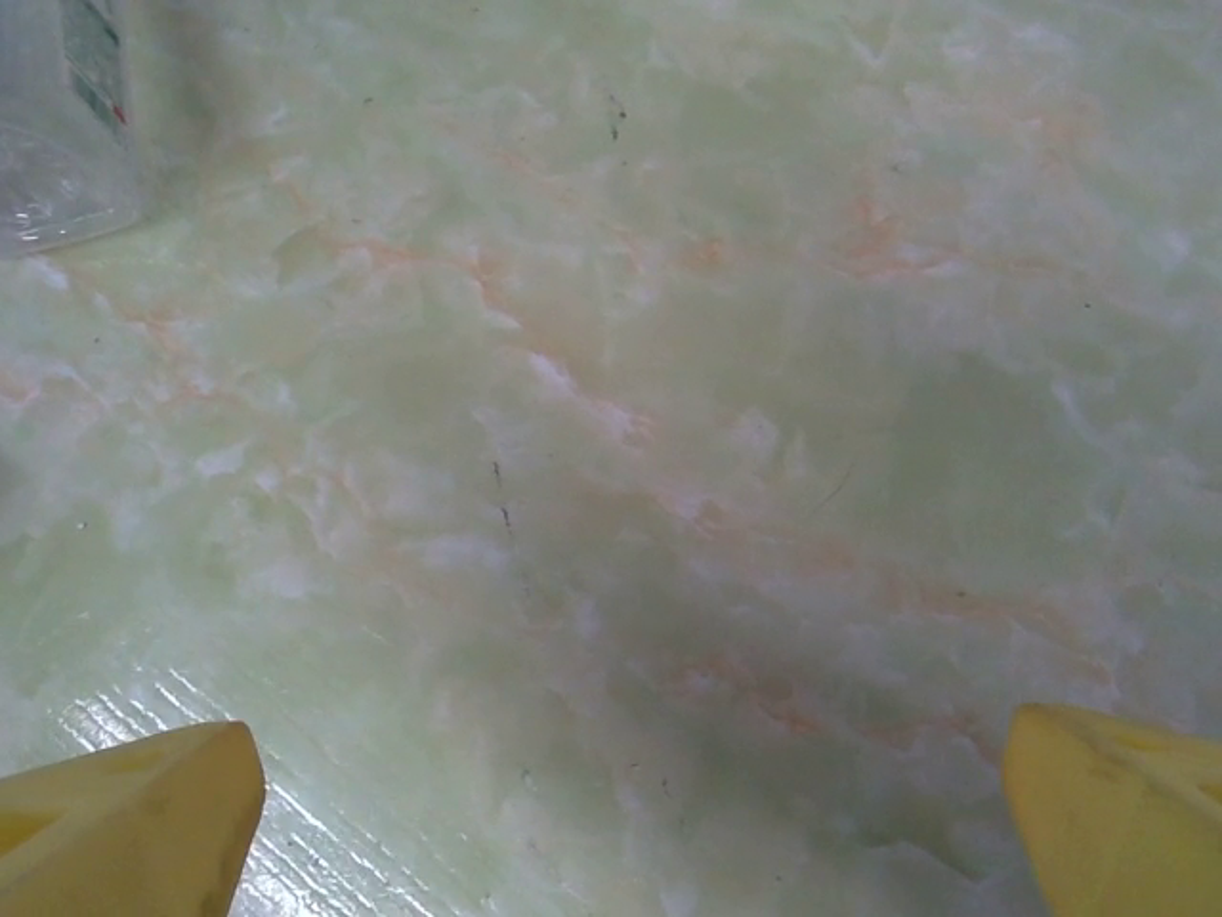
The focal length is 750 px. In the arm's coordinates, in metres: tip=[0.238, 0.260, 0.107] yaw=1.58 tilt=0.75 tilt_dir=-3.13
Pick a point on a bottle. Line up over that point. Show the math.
Bottle: at (69, 172)
Where the gripper would land: (633, 726)
Gap right in the picture ≈ -0.150 m
Gap up in the picture ≈ 0.145 m
Picture right, in the arm's axes = (cos(yaw), sin(yaw)) = (cos(1.58), sin(1.58)) = (-0.009, 1.000)
Picture up, in the arm's axes = (-sin(yaw), cos(yaw)) = (-1.000, -0.009)
Move = gap right × picture right + gap up × picture up = -0.150 × (-0.009, 1.000) + 0.145 × (-1.000, -0.009) = (-0.144, -0.151) m
Target = tip + move = (0.238, 0.260) + (-0.144, -0.151) = (0.094, 0.109) m
Length of the move = √((-0.144)² + (-0.151)²) = 0.209 m
Lined up before the move (within 0.02 m)? 0.209 ≥ 0.02, so no
